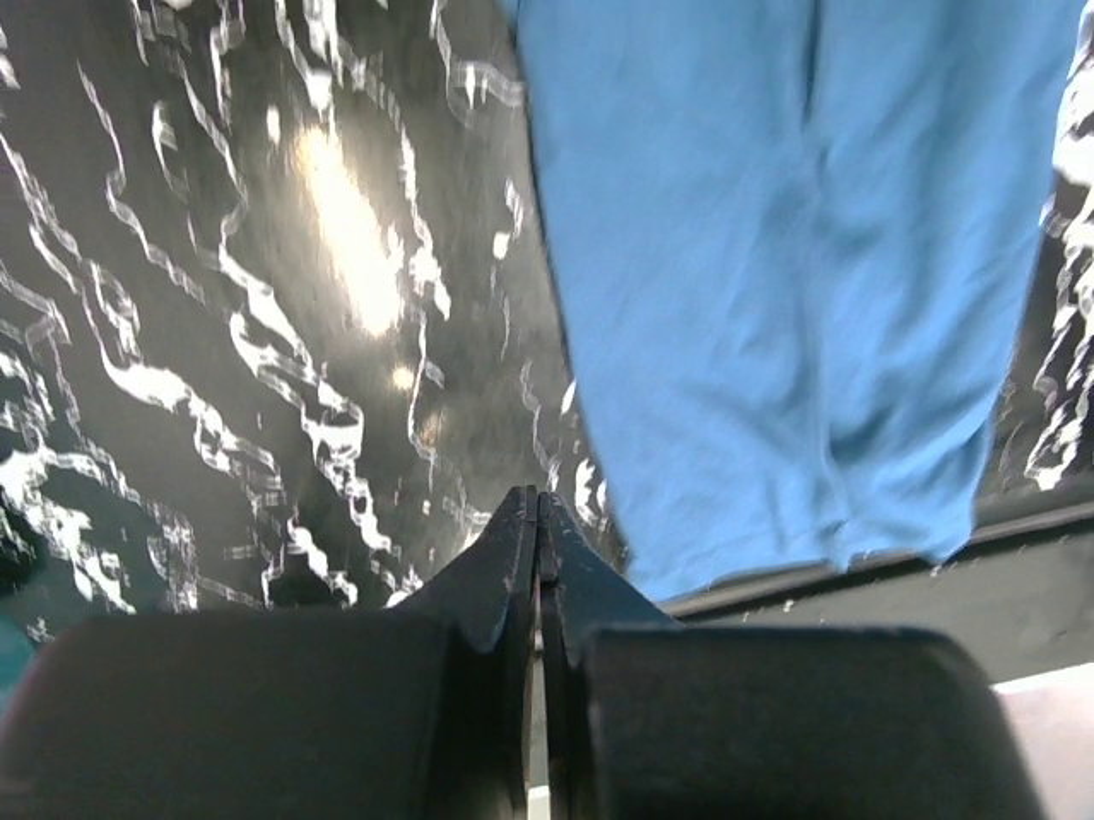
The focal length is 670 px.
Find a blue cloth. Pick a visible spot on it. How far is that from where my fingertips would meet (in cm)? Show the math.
Where the fingertips would meet: pixel (541, 502), depth ~ 14.9 cm
Blue cloth: pixel (795, 188), depth ~ 25.7 cm
Forward = object depth - fingertip depth = 25.7 - 14.9 = 10.8 cm
Right of the fingertips ~ 9.7 cm
Down from the fingertips ~ -10.7 cm
Total distance = sqrt(forward**2 + right**2 + down**2) = sqrt(10.8**2 + 9.7**2 + (-10.7)**2) = 18.0 cm
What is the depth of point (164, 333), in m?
0.268
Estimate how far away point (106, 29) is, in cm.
21.4
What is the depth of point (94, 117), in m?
0.227
